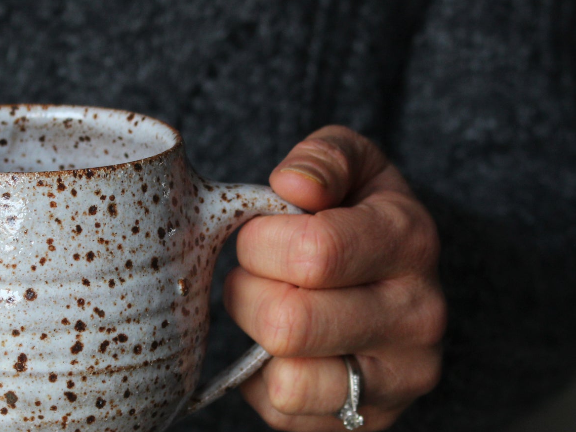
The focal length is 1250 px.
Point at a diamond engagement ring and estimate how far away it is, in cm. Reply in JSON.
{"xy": [353, 396], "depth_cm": 35.0}
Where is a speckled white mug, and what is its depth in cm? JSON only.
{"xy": [34, 283], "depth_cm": 29.1}
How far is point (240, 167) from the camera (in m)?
0.453
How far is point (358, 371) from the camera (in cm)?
35.0
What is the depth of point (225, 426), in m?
0.458
